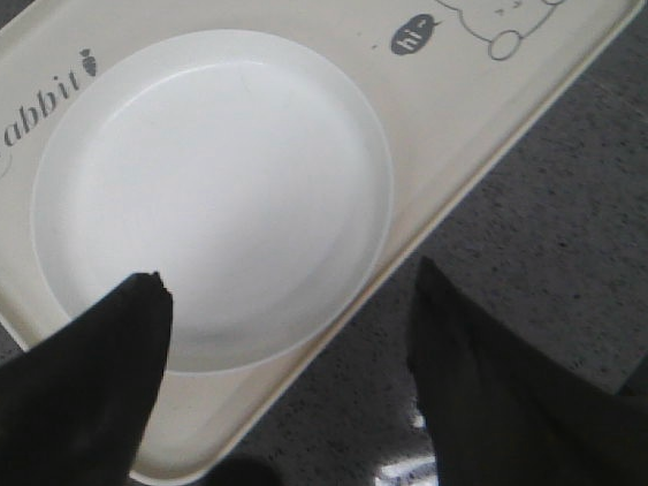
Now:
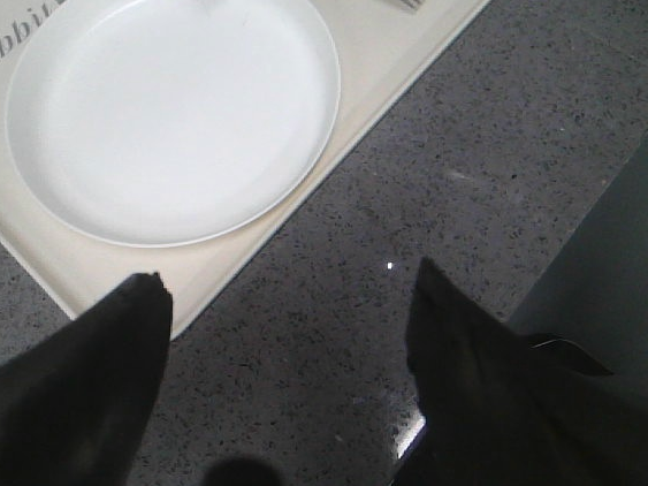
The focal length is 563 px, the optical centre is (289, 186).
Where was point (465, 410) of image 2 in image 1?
on the gripper
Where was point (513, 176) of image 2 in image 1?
[576, 297]
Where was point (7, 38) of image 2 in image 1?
[32, 111]
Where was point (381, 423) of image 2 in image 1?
out of view
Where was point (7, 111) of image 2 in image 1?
[35, 205]
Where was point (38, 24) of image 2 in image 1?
[66, 97]
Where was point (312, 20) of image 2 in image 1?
[360, 110]
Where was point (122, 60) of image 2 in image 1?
[155, 142]
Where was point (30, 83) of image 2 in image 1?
[58, 171]
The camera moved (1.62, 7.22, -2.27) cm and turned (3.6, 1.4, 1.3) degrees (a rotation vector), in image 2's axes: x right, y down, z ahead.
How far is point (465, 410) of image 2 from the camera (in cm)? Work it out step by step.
Same point in image 1: it moves with the camera, so can't triangulate
Estimated depth ≈ 9.3 cm
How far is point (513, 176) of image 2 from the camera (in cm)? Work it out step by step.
Same point in image 1: (576, 297)
Lens distortion: small
With the camera's turn undone = (576, 297) rotated by (-3.6, -1.4, -1.3) degrees = (566, 326)
Shift in y = 326 - 176 = 150 px
Pixels from centre = 326 - 186 = 140 px
Depth = (focal length × move down - pixels from centre × move ahead) / shift = (563 × 7.22 - 140 × (-2.27)) / 150 = (4064.86 - (-317.8)) / 150 = 4382.66 / 150 = 29.2 cm
